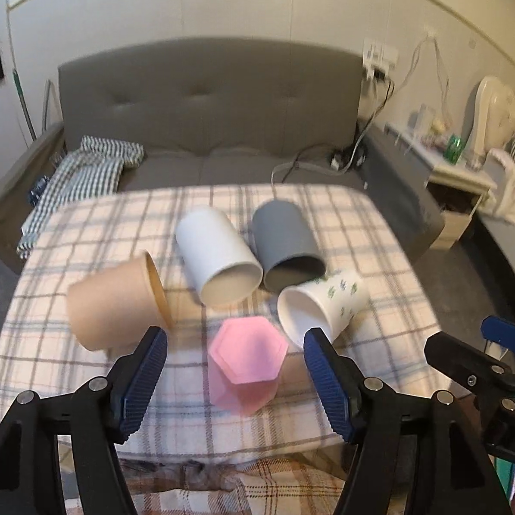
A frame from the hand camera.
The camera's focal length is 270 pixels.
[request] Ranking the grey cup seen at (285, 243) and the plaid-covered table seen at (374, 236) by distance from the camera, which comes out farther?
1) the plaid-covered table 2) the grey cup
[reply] 1
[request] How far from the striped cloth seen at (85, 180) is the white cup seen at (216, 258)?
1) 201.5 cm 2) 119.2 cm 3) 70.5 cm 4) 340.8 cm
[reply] 3
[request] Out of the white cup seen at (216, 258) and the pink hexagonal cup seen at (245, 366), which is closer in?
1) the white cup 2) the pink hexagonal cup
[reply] 2
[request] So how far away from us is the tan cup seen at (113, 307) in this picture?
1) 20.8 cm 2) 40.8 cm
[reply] 1
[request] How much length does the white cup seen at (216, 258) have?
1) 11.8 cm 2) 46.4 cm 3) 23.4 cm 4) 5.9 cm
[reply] 1
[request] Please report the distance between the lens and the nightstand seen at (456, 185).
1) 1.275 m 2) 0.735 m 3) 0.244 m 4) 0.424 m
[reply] 2
